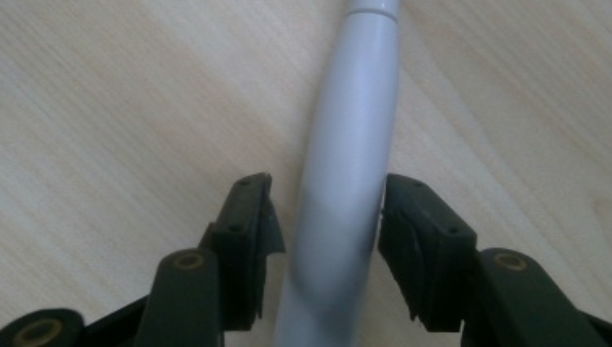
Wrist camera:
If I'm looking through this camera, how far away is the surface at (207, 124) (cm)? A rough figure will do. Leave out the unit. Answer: 12
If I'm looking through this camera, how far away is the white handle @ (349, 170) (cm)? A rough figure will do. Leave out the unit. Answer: 10
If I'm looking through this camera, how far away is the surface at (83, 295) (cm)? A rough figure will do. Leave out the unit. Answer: 12
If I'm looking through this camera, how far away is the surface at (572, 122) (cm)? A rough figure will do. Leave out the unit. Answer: 13
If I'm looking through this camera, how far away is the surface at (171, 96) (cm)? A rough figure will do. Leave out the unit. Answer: 12
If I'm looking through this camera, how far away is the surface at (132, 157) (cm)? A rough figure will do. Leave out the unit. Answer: 12
